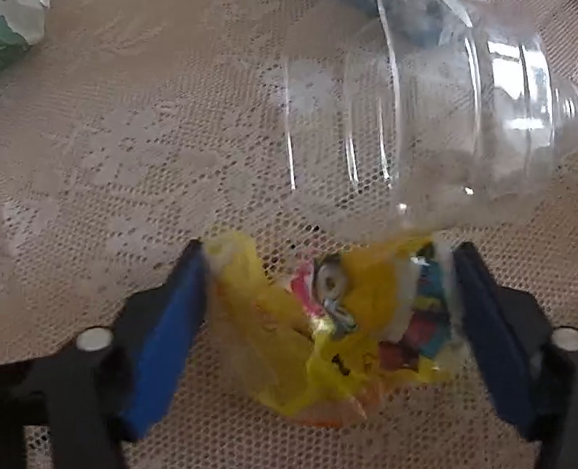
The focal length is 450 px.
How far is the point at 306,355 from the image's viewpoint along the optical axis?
0.328ft

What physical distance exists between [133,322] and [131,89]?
0.379 feet

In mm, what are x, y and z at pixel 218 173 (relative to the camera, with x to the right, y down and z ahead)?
(-24, -20, 151)

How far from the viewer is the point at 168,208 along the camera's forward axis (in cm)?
14.6

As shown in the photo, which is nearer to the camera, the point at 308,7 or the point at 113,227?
the point at 113,227

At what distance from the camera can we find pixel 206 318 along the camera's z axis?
130mm

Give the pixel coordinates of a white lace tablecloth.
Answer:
(105, 137)

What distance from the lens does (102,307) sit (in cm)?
13.4

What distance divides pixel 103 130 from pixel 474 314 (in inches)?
5.63

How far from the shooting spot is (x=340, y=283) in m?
0.105

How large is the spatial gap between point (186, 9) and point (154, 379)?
0.560ft

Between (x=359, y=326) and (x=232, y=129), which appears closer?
(x=359, y=326)

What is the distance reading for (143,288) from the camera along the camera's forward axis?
13.6cm

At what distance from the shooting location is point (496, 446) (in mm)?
113

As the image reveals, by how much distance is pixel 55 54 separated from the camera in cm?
18.1

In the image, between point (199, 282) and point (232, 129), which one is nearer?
point (199, 282)

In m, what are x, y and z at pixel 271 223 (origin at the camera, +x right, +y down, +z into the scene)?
(-0.005, -0.003, 0.143)

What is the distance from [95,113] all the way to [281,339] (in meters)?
0.120
